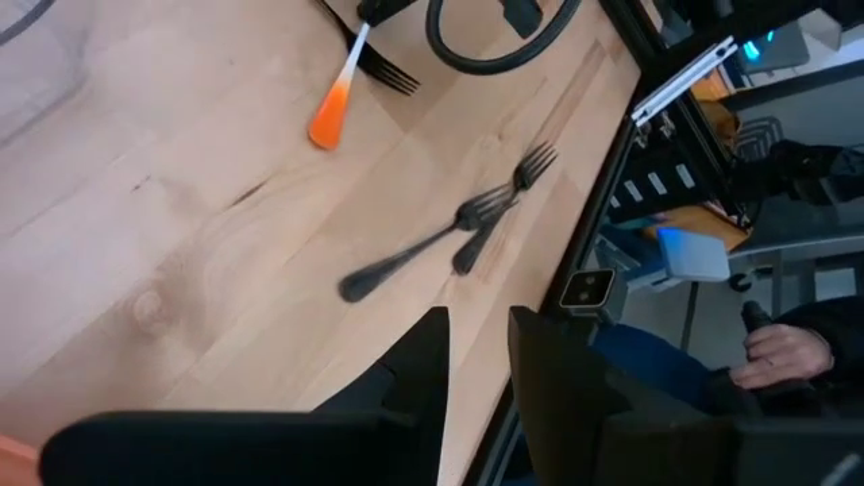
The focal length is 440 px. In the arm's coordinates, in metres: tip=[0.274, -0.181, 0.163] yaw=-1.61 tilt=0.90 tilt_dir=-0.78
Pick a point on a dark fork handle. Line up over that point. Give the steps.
Dark fork handle: at (361, 282)
Spot straight below the gripper: (252, 348)
Offset right in the image ≈ 0.062 m
Offset up in the image ≈ 0.042 m
Image right, in the arm's axes = (cos(yaw), sin(yaw)) = (cos(-1.61), sin(-1.61)) = (-0.039, -0.999)
Image up, in the arm's axes = (-sin(yaw), cos(yaw)) = (0.999, -0.039)
Move = offset right × image right + offset up × image up = 0.062 × (-0.039, -0.999) + 0.042 × (0.999, -0.039) = (0.040, -0.064) m
Goal = tip + move = (0.274, -0.181) + (0.040, -0.064) = (0.314, -0.245) m
Distance to move = √(0.040² + (-0.064)²) = 0.075 m
Lined up already (within 0.02 m)? 0.075 ≥ 0.02, so no
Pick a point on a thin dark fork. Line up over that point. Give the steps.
Thin dark fork: at (537, 159)
Spot straight below the gripper: (252, 348)
Offset right in the image ≈ 0.247 m
Offset up in the image ≈ 0.185 m
Image right, in the arm's axes = (cos(yaw), sin(yaw)) = (cos(-1.61), sin(-1.61)) = (-0.039, -0.999)
Image up, in the arm's axes = (-sin(yaw), cos(yaw)) = (0.999, -0.039)
Move = offset right × image right + offset up × image up = 0.247 × (-0.039, -0.999) + 0.185 × (0.999, -0.039) = (0.175, -0.254) m
Goal = tip + move = (0.274, -0.181) + (0.175, -0.254) = (0.449, -0.435) m
Distance to move = √(0.175² + (-0.254)²) = 0.308 m
Lined up already (within 0.02 m)? 0.308 ≥ 0.02, so no
